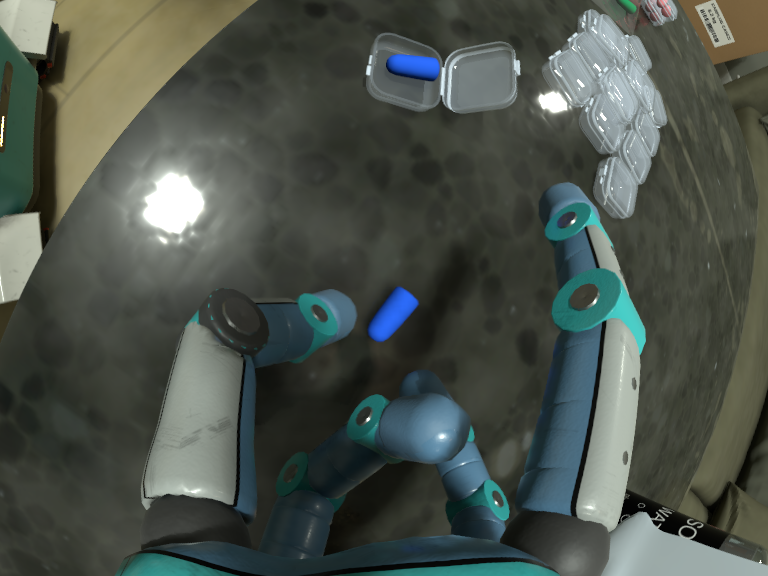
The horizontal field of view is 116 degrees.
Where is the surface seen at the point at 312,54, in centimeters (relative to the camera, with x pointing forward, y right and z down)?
(14.3, -3.1, -10.2)

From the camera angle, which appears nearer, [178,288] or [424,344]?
[178,288]

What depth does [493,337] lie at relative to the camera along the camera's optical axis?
0.614 ft

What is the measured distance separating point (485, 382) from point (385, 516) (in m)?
0.086

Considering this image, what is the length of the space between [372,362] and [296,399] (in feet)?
0.119

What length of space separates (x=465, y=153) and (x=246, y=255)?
11.3 cm

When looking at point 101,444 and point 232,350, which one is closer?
point 232,350

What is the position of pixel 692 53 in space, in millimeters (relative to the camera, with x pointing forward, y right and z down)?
(331, 430, -327)

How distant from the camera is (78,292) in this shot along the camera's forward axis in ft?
0.365

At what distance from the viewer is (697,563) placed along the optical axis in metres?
0.104

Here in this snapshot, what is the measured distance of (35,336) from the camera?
0.339ft

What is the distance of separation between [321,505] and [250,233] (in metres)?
0.099

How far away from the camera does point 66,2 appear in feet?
1.163

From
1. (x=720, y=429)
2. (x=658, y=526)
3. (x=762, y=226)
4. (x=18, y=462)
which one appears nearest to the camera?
(x=18, y=462)

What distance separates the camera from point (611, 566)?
0.140 meters

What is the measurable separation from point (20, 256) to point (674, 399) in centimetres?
75.2

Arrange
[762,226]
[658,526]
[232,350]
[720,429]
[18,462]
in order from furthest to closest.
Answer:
1. [762,226]
2. [720,429]
3. [658,526]
4. [18,462]
5. [232,350]

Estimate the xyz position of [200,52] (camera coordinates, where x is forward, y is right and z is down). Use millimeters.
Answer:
(123, -76, -98)

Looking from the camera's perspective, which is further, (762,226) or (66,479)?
(762,226)

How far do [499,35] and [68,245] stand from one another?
243 millimetres

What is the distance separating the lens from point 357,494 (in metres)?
0.161

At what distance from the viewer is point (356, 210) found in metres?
0.155

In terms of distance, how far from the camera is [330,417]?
15.5 cm
